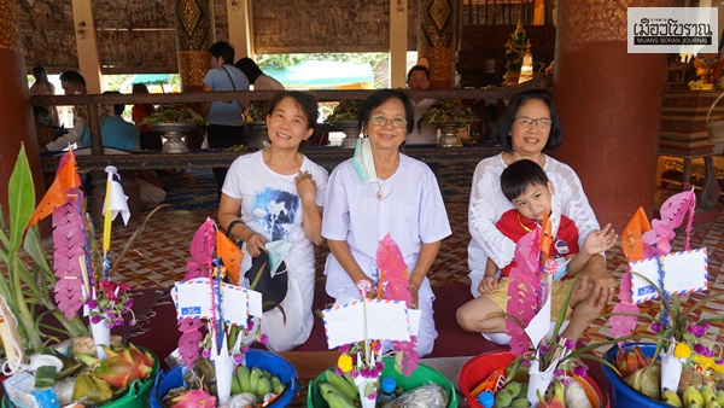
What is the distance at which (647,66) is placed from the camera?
368 centimetres

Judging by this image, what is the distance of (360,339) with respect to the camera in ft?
3.77

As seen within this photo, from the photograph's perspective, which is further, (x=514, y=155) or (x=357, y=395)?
(x=514, y=155)

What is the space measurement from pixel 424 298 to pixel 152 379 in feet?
3.70

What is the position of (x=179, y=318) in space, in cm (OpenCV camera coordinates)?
(-43, 27, 122)

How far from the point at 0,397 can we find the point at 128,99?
303 centimetres

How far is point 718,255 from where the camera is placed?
141 inches

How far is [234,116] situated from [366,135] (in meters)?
3.46

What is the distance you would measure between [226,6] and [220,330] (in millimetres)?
9784

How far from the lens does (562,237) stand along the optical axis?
2061 mm

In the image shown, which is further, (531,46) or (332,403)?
(531,46)

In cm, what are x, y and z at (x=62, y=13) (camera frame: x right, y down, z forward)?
(-587, -372, 1009)

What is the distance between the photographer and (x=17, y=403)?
3.95 feet

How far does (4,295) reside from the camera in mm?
1299

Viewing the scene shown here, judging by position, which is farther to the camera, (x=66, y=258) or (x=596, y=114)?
(x=596, y=114)

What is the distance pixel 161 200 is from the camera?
219 inches

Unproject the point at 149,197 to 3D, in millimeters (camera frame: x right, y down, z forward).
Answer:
(-2242, -70, 5430)

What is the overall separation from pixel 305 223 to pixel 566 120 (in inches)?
105

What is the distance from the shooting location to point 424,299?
2.12 meters

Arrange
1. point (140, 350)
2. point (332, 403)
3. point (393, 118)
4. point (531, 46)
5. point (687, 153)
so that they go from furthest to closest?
point (531, 46), point (687, 153), point (393, 118), point (140, 350), point (332, 403)

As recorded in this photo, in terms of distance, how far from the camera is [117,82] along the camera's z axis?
1149 cm

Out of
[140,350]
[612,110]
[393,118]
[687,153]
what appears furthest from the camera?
[687,153]

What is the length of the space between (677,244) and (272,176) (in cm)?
324
